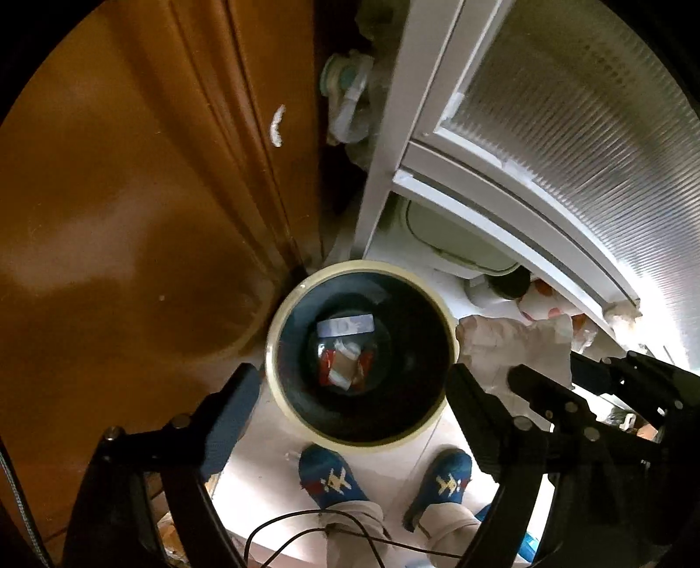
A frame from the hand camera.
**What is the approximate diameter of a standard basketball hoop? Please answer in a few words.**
About 46 centimetres.

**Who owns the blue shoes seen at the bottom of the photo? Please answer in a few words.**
The photo cannot show that.

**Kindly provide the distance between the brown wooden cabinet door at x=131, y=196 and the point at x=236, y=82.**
Around 2.4 in.

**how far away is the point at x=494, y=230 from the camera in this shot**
That's 7.1 in.

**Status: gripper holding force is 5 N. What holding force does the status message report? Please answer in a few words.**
It is 5 N.

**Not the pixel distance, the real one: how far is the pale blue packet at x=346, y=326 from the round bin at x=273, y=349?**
About 7.5 in.

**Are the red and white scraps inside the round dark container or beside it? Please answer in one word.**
Inside

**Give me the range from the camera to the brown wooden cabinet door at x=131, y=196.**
2.5 in or so.

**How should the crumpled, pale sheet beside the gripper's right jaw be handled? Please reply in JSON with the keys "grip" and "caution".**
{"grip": "light pinch", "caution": "avoid tearing it"}

